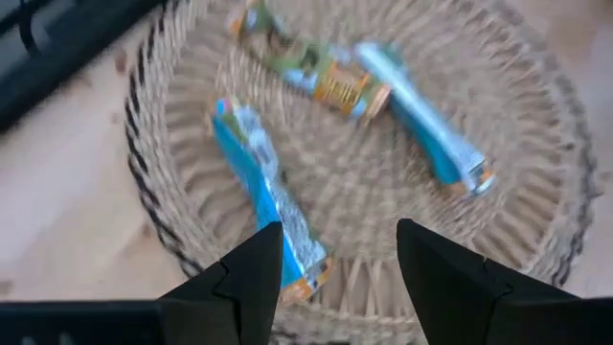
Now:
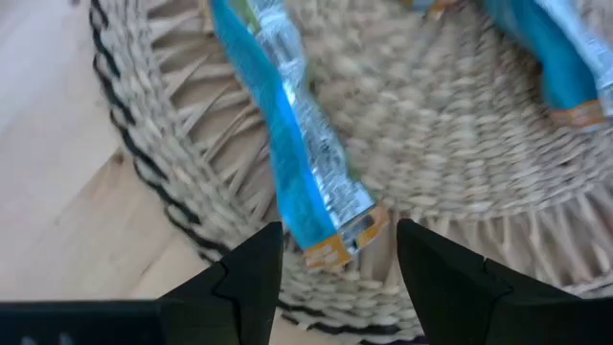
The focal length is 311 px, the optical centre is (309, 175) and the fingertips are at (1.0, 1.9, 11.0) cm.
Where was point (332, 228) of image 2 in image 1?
[299, 273]
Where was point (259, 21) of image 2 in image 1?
[246, 137]
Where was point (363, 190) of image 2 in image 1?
[320, 245]
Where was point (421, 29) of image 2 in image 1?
[355, 132]
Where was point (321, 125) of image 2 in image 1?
[289, 203]
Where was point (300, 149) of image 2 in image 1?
[275, 218]
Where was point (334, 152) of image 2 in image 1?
[299, 221]
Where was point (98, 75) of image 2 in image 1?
[131, 171]
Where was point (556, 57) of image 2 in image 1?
[438, 152]
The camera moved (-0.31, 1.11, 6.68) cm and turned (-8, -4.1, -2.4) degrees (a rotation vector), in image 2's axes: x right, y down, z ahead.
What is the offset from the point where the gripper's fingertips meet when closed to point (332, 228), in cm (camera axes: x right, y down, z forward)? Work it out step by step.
Same point in image 1: (299, 273)
Lens distortion: small
Without the rotation = (299, 273) rotated by (8, 4.1, 2.4) degrees = (318, 227)
Parallax in x = 318 - 332 = -14 px
Pixels from centre = 318 - 309 = 9 px
Depth = (focal length * move right - pixels from centre * move ahead) / parallax = (311 * (-0.31) - 9 * 6.68) / (-14) = (-96.41 - 60.12) / (-14) = -156.53 / (-14) = 11.2 cm
Right of the camera = (x - centre x) * depth / focal length = (332 - 309) * 11.2 / 311 = 0.8 cm
Down from the camera = (y - centre y) * depth / focal length = (228 - 175) * 11.2 / 311 = 1.9 cm
Offset = (right, down, depth) - fingertips = (0.8, 1.9, 11.2) - (1.0, 1.9, 11.0) = (-0.2, 0.0, 0.2) cm
Would closing now pinch that exact spot? yes
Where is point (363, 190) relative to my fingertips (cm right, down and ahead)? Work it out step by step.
Same point in image 1: (320, 245)
Lens distortion: small
Without the rotation = (320, 245) rotated by (8, 4.1, 2.4) degrees = (340, 202)
Parallax in x = 340 - 363 = -23 px
Pixels from centre = 340 - 309 = 31 px
Depth = (focal length * move right - pixels from centre * move ahead) / parallax = (311 * (-0.31) - 31 * 6.68) / (-23) = (-96.41 - 207.08) / (-23) = -303.49 / (-23) = 13.2 cm
Right of the camera = (x - centre x) * depth / focal length = (363 - 309) * 13.2 / 311 = 2.3 cm
Down from the camera = (y - centre y) * depth / focal length = (190 - 175) * 13.2 / 311 = 0.6 cm
Offset = (right, down, depth) - fingertips = (2.3, 0.6, 13.2) - (1.0, 1.9, 11.0) = (1.3, -1.3, 2.2) cm
Would closing now pinch that exact spot? no
